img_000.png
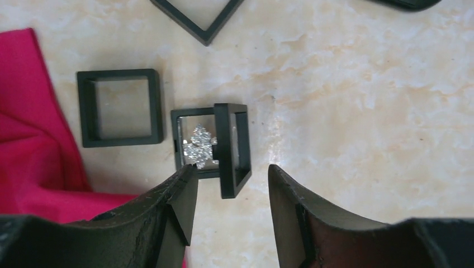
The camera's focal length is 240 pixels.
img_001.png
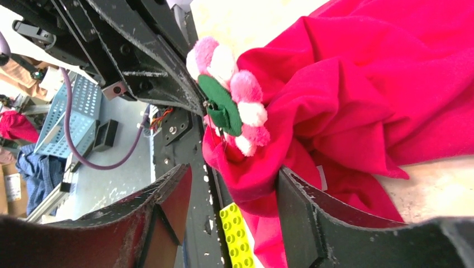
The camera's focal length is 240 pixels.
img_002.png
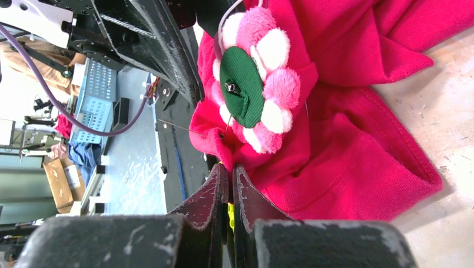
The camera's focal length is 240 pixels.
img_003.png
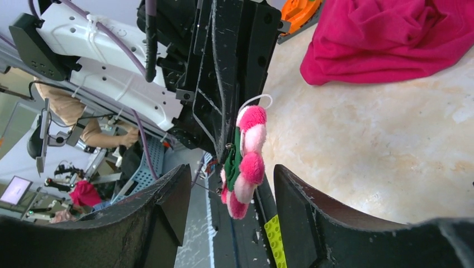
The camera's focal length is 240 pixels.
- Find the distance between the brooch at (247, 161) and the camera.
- About 125 mm.
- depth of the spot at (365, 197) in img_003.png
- About 277 mm.
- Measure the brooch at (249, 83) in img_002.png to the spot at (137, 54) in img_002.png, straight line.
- About 80 mm.
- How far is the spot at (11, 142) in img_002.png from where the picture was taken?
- About 2926 mm.
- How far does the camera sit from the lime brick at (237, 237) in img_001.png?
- About 281 mm.
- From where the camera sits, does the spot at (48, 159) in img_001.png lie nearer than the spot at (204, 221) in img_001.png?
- No.
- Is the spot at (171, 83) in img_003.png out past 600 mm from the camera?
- No.
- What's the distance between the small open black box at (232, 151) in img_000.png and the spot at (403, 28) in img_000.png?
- About 233 mm.
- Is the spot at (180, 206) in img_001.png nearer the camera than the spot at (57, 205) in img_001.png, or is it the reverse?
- The spot at (180, 206) in img_001.png.
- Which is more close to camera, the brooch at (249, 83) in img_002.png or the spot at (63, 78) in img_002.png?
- The brooch at (249, 83) in img_002.png.
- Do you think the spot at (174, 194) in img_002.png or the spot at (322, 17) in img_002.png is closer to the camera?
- The spot at (322, 17) in img_002.png.
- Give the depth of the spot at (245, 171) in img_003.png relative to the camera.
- About 126 mm.
